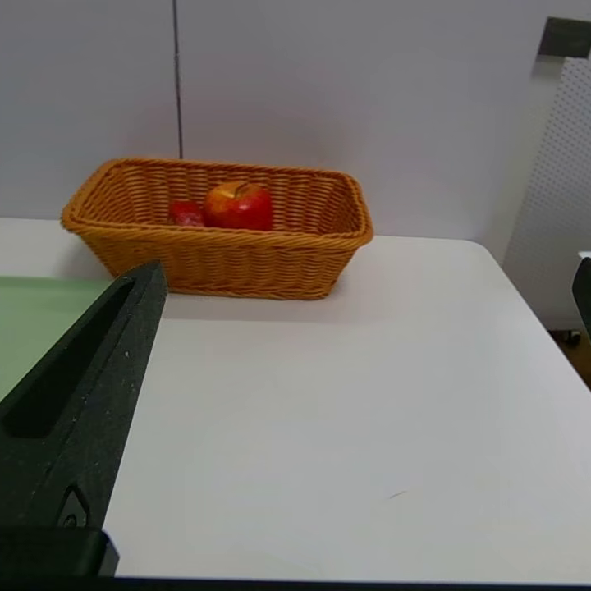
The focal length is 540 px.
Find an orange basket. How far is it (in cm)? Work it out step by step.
Location: (282, 263)
Endpoints: (61, 218), (370, 239)
Size in the image = √((370 - 61)² + (239 - 218)²) = 310 px
True size ≈ 27.7 cm
Depth = focal length × true size / size in the image = 540 × 27.7 / 310 = 48.3 cm
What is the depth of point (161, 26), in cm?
55.5
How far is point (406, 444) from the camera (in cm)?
40.3
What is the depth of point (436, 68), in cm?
60.4
